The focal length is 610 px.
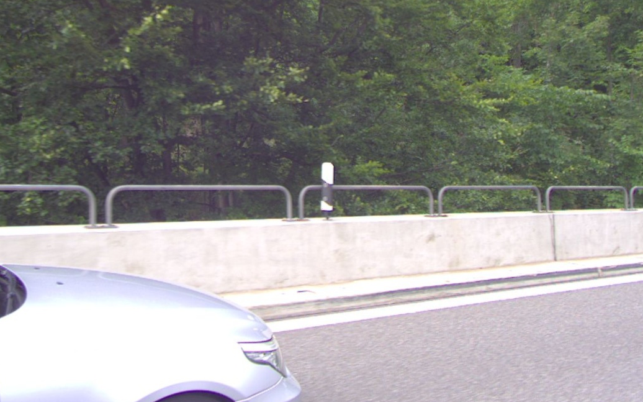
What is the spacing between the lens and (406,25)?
1439 centimetres

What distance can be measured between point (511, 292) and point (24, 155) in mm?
6812

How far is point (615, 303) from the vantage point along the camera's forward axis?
7.41 metres

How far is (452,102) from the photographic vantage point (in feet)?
45.0

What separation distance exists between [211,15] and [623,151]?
1475 cm

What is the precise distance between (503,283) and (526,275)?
571 mm

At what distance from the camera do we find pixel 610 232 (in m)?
11.1

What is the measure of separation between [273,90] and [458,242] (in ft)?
10.7

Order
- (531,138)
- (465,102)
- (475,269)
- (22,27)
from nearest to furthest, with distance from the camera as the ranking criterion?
(475,269), (22,27), (465,102), (531,138)

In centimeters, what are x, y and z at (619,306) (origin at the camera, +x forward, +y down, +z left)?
(729, 108, -318)

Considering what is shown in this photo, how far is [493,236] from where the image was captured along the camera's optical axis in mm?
9302

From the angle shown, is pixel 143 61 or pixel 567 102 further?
pixel 567 102

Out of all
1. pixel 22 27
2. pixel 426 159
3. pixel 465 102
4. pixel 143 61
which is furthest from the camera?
pixel 426 159

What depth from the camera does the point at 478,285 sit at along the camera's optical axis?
8059 mm

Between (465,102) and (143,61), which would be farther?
(465,102)

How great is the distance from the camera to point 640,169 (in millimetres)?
19409

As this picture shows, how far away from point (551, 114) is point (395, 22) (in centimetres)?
932

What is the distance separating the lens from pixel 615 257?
9923mm

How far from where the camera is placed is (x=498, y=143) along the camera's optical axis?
13916mm

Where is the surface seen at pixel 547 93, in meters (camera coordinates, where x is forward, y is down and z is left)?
(19.03, -3.08, -6.53)

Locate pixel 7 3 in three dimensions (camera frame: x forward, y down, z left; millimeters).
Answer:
(8481, -2854, 4718)

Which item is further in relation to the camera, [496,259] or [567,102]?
[567,102]

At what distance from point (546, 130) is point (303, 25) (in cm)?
1078
